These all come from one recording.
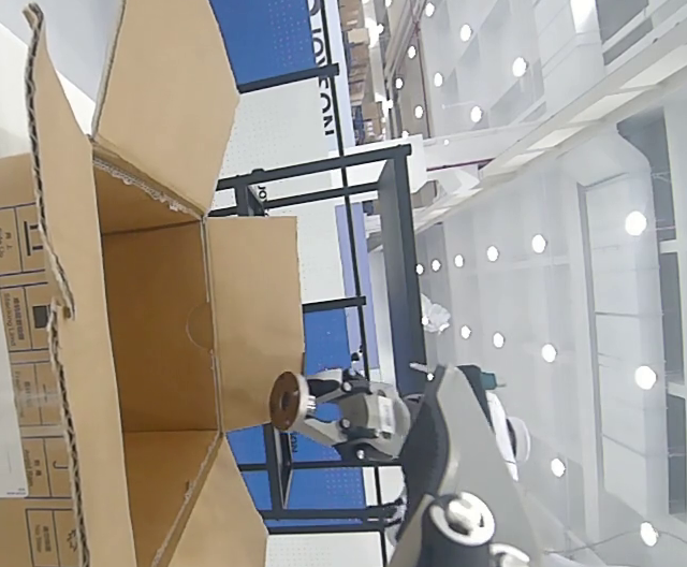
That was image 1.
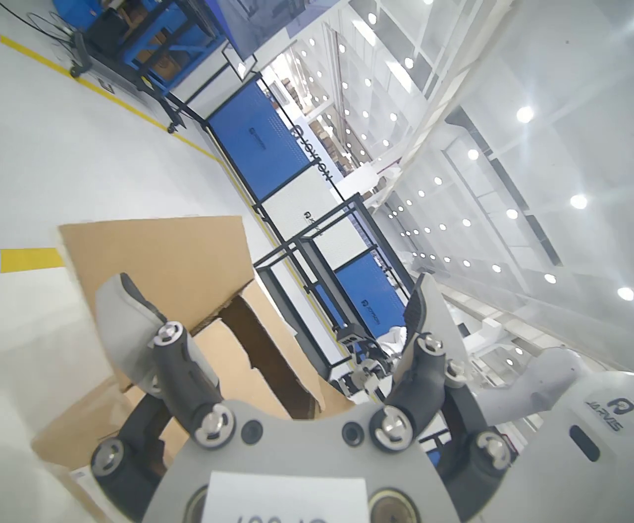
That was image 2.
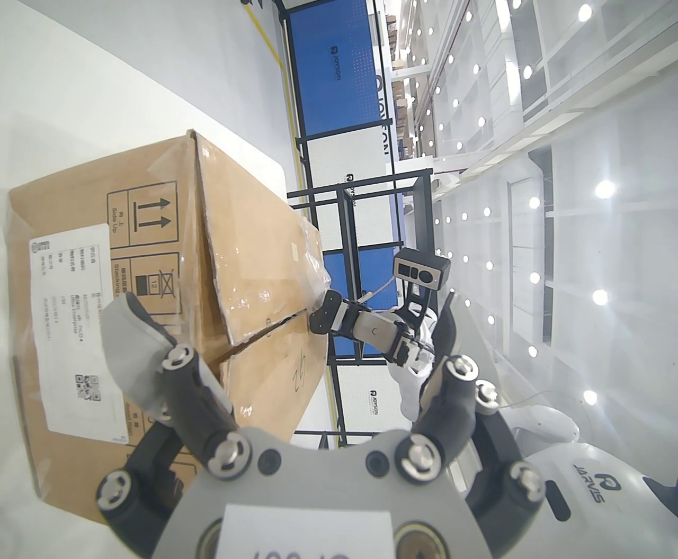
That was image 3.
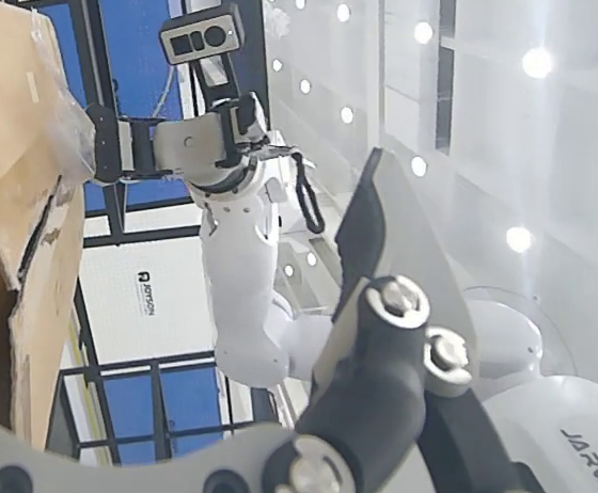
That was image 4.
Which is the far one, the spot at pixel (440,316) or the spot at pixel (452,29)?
The spot at pixel (452,29), by depth.

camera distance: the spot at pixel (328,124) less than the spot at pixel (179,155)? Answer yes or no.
no

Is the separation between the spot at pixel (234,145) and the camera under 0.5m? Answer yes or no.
yes

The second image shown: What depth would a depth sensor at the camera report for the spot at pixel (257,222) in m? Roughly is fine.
Maybe 3.2m.

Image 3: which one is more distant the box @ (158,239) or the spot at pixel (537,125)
The spot at pixel (537,125) is more distant.

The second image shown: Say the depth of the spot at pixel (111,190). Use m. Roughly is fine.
1.3m from the camera.

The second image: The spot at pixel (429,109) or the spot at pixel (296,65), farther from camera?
It would be the spot at pixel (296,65).

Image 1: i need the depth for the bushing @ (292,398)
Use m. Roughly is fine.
Around 0.5m.

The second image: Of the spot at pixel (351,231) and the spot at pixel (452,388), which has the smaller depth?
The spot at pixel (452,388).

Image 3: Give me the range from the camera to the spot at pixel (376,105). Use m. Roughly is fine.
Estimated at 2.8m.

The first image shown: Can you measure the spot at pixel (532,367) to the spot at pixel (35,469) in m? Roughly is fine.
They're about 6.2m apart.

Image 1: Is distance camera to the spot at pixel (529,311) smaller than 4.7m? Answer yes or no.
no

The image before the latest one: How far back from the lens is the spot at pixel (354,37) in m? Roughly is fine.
Its depth is about 2.7m.

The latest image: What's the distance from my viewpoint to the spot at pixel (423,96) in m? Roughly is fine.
5.3m or so.

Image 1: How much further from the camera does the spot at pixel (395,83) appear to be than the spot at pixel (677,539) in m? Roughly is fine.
Close to 1.1m.

